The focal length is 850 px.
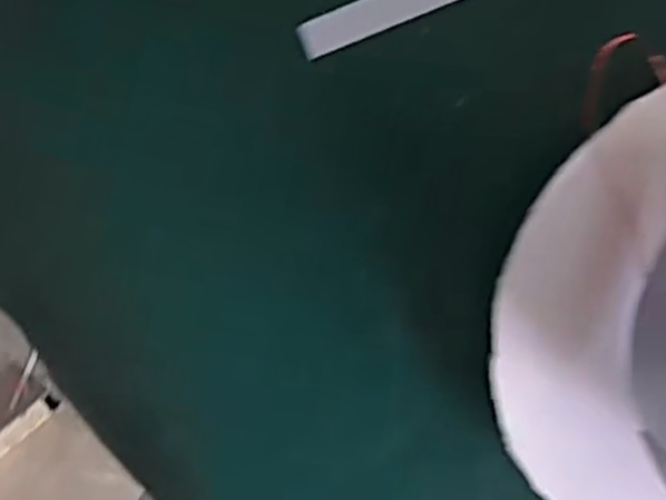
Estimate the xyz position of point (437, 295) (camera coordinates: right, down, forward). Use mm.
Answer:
(40, 17, 332)

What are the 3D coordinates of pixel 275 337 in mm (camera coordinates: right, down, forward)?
(-23, 35, 339)

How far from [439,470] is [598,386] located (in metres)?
0.068

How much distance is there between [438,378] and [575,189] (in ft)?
0.290

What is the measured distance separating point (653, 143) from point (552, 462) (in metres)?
0.123

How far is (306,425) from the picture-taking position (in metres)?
0.341

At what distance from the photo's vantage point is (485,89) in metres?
0.322

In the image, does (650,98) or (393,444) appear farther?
(393,444)

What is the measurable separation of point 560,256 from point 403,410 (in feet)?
0.277

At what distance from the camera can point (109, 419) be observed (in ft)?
1.144

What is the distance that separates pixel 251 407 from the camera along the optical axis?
13.49 inches

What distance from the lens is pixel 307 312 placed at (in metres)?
0.336

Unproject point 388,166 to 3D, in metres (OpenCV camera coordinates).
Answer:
(0.021, -0.032, 0.327)

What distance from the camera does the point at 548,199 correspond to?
0.305 meters

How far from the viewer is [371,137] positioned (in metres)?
0.325

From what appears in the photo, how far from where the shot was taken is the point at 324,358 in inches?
13.23

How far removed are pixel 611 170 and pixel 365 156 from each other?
0.290ft

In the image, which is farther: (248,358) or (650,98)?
(248,358)

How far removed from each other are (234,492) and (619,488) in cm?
14.8

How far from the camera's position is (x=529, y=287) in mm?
311
